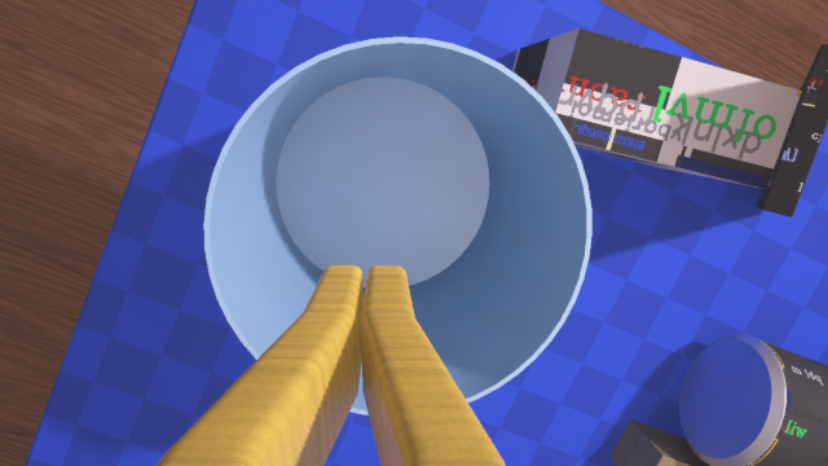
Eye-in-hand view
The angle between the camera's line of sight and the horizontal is 76°.
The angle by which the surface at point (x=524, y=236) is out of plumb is 2°.
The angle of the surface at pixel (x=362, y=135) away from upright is 90°.
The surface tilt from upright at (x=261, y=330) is 1°.
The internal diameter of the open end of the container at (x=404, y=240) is 0.122m.
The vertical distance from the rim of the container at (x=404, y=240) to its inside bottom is 0.124m.
